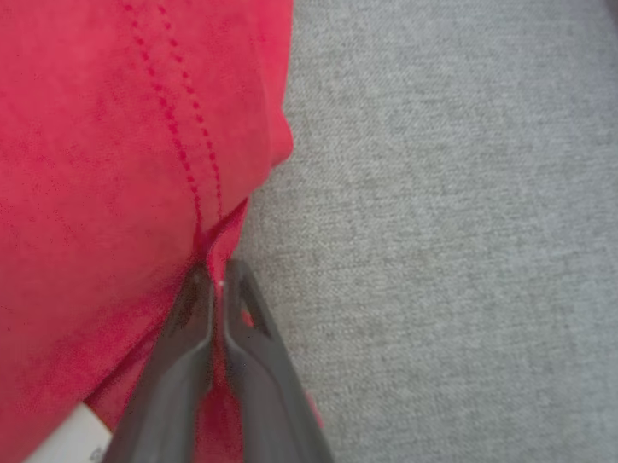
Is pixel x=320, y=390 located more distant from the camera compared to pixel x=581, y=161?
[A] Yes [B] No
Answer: B
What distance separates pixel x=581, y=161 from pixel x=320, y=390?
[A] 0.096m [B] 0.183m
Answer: A
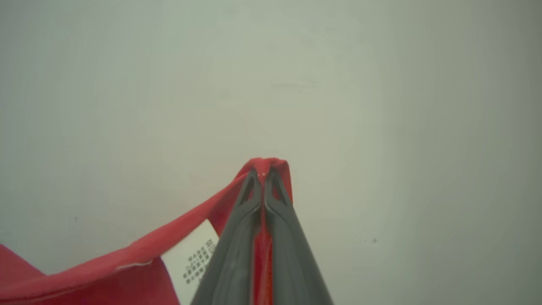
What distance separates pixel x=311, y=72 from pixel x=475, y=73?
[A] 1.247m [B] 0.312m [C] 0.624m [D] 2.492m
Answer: B
